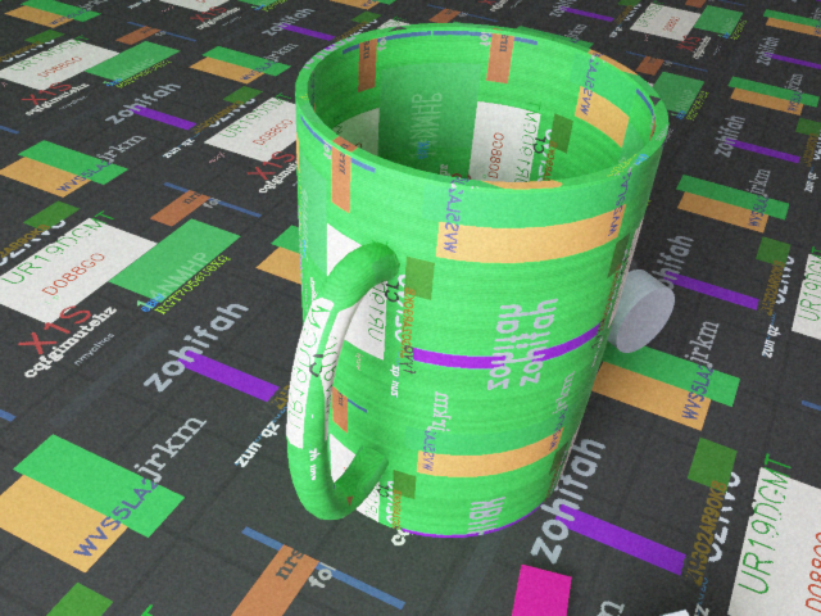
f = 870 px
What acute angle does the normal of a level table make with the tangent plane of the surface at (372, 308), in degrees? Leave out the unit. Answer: 1
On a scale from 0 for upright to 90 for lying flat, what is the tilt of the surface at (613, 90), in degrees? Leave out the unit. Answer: 0
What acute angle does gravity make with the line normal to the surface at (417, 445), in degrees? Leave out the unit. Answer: 88
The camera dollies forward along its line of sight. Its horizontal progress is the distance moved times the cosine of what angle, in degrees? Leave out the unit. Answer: 39
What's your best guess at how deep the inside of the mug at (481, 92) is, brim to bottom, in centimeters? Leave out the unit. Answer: 12.2
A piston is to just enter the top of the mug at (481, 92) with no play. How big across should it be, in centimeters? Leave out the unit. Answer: 9.2
